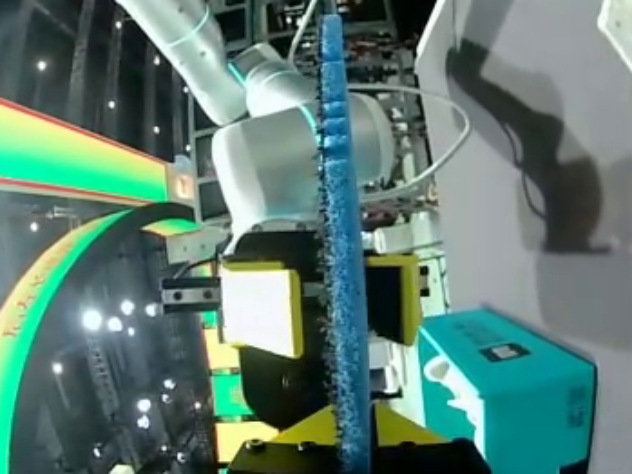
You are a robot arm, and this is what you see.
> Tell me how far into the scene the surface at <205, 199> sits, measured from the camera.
7.9 feet
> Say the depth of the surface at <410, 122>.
8.3 feet
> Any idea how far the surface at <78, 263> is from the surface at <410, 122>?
13.3 feet
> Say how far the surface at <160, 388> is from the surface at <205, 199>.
14.7 feet
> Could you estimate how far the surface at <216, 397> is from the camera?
20.9 feet
